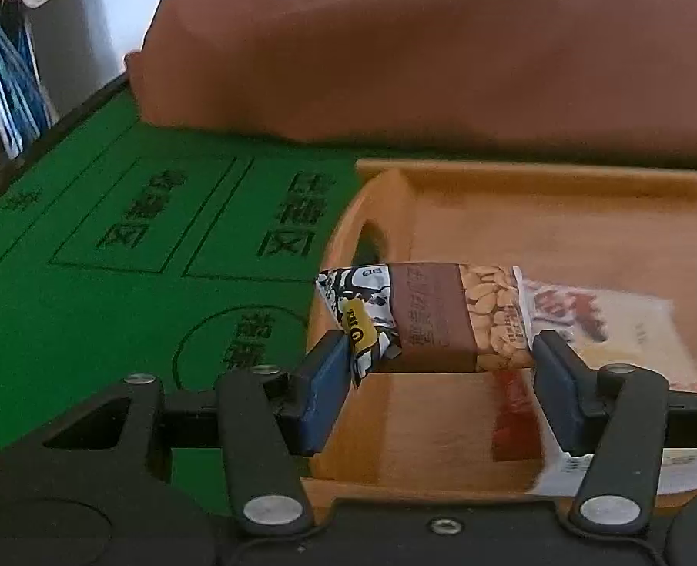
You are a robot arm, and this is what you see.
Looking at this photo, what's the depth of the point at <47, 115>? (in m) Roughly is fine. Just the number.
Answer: 0.76
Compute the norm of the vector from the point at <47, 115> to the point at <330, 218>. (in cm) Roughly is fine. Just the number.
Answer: 61
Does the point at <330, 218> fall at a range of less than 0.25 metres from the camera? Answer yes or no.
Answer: no
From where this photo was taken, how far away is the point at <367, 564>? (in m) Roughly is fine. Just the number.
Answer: 0.06
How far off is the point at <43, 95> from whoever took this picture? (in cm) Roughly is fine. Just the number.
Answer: 76
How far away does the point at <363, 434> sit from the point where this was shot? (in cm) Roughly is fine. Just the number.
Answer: 22
